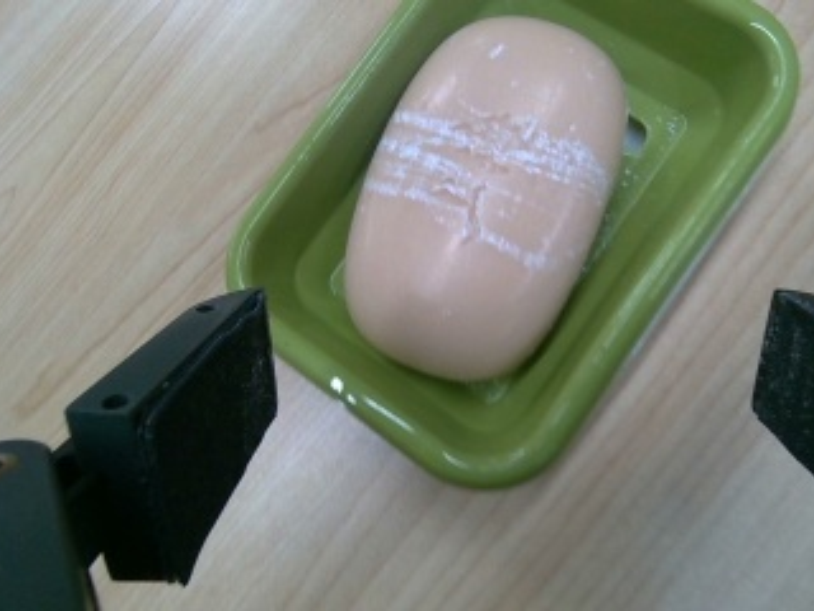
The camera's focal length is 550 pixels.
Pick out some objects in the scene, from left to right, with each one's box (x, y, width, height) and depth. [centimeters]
- green soap dish: [229, 0, 570, 486], 14.6 cm
- beige soap bar: [346, 18, 280, 364], 12.9 cm

